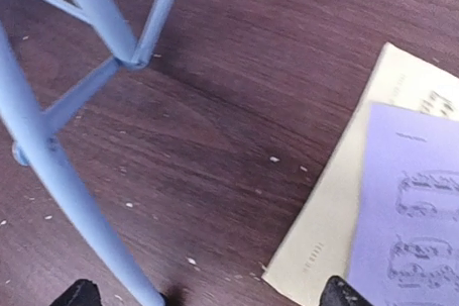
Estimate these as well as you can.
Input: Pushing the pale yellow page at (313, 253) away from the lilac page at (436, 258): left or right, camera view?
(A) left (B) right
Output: A
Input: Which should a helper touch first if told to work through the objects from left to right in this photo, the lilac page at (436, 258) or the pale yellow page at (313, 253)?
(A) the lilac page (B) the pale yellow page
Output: B
